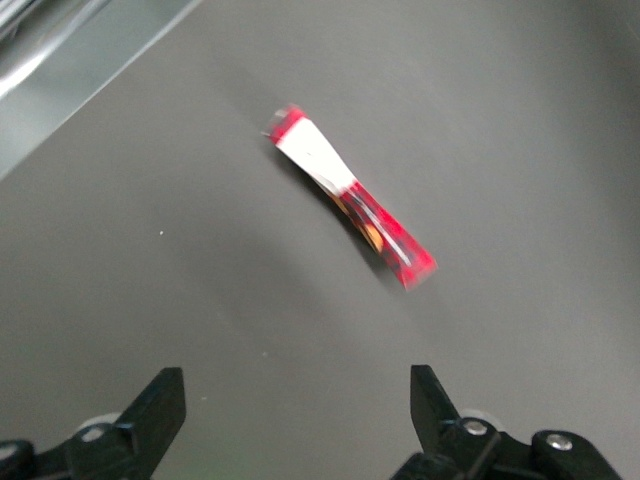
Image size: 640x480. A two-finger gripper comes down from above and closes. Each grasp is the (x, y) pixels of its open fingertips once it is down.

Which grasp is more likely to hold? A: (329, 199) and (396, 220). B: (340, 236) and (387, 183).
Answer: B

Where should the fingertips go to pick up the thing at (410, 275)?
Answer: [[333, 215], [372, 181]]

